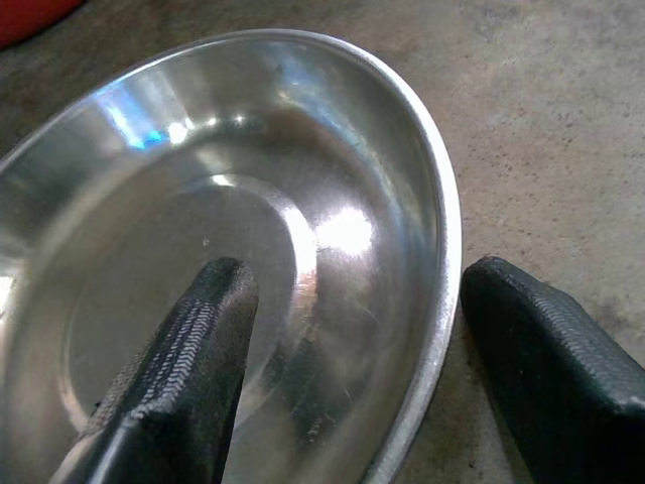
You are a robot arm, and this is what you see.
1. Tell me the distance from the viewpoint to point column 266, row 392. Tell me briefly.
About 4.4 inches from the camera.
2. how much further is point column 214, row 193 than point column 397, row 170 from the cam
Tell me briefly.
1.6 inches.
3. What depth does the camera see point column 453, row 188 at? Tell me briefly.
Close to 3.6 inches.
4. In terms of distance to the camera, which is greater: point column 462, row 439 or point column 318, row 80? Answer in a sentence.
I'd go with point column 318, row 80.
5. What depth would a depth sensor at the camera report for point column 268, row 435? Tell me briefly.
Somewhere near 4.2 inches.
